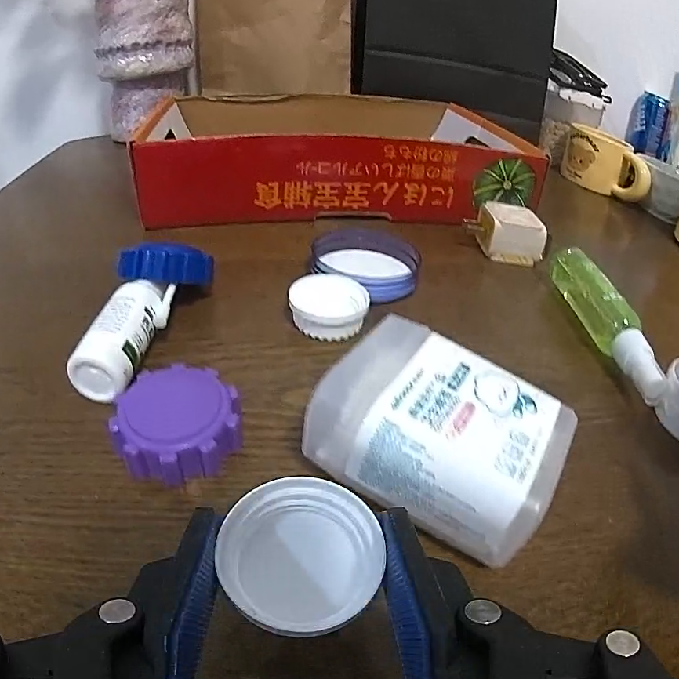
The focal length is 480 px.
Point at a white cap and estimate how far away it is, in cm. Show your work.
Pixel: (330, 306)
Endpoints: (290, 307), (369, 307)
Span in pixels = 369 - 290 = 79 px
Physical span ≈ 4.0 cm
Distance from the camera = focal length · physical span / span in pixels = 480 · 4.0 / 79 = 24.3 cm
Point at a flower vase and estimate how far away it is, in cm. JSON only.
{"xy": [143, 51], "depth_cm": 45.6}
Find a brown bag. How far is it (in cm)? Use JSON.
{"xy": [273, 16], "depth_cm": 48.0}
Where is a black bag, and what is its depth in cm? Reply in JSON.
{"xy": [452, 9], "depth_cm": 43.0}
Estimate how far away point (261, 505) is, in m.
0.117
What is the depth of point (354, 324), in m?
0.240
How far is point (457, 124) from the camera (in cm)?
46.2
